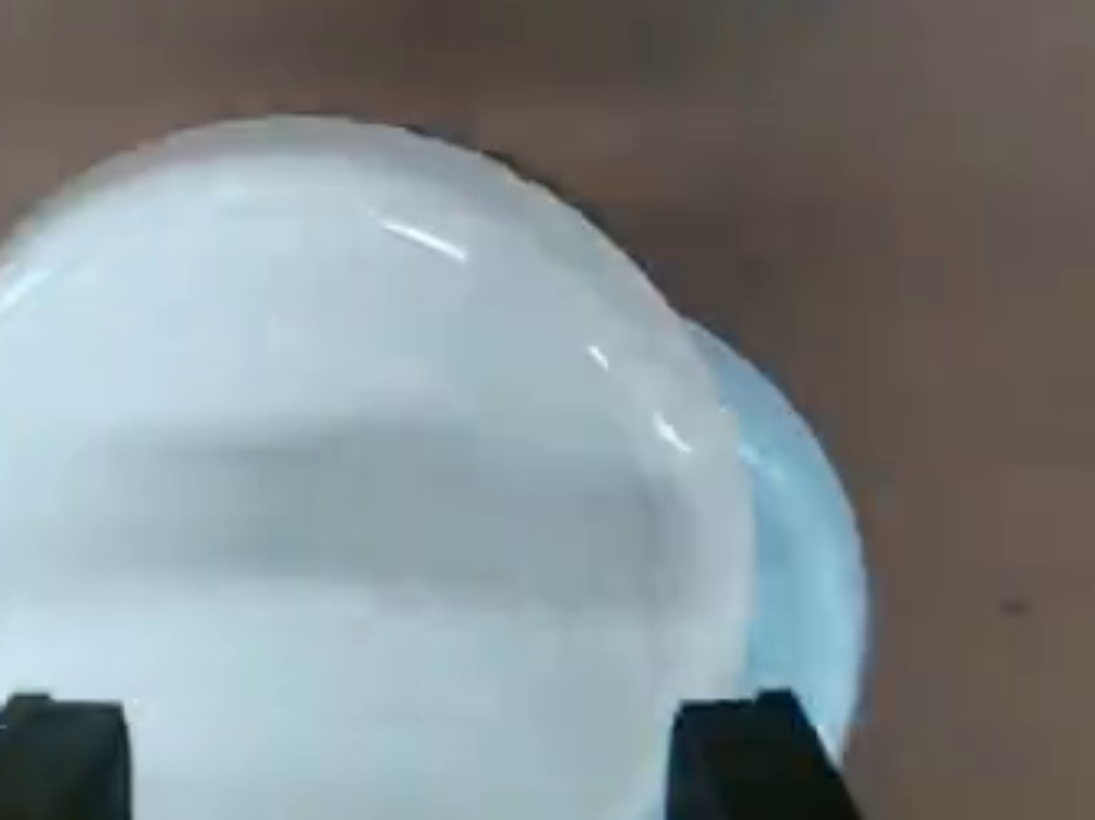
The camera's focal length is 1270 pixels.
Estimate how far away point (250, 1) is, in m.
0.252
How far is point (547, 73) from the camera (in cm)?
25.6
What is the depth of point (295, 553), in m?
0.241
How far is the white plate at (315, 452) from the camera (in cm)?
25.3
